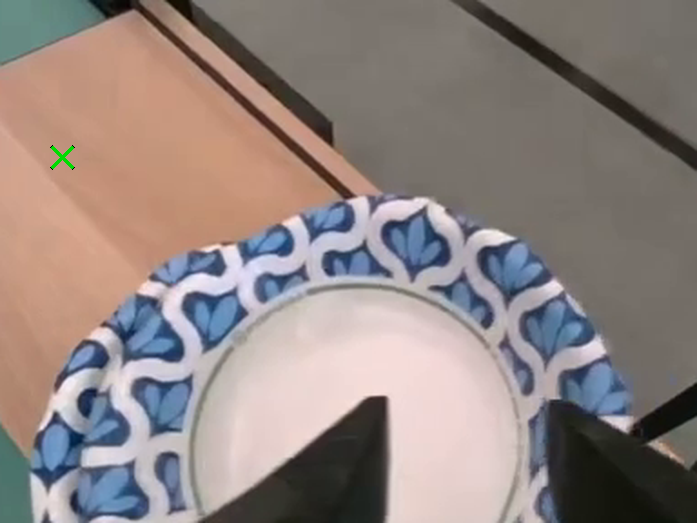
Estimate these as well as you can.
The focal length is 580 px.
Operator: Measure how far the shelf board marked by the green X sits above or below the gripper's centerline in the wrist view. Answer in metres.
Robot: Up 0.026 metres
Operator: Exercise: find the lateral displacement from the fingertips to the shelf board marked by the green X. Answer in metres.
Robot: Left 0.226 metres
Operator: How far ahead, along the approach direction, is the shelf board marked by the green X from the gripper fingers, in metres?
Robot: 0.269 metres
